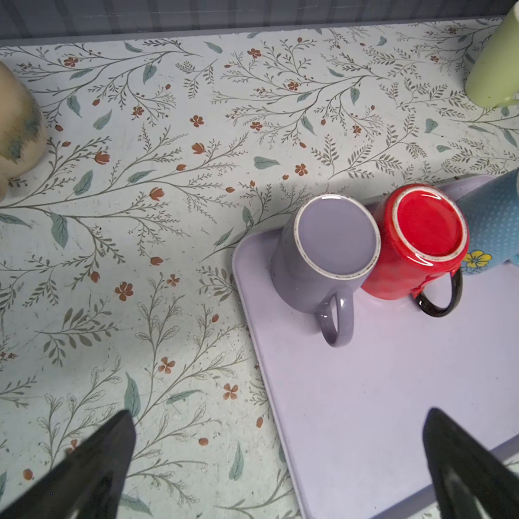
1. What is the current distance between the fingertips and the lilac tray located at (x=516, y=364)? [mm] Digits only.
342
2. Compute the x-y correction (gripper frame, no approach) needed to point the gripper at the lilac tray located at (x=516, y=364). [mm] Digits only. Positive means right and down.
259, 147
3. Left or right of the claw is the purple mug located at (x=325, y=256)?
right
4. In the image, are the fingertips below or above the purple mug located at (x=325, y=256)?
below
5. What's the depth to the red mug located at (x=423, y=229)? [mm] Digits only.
255
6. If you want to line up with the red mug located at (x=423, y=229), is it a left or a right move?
right
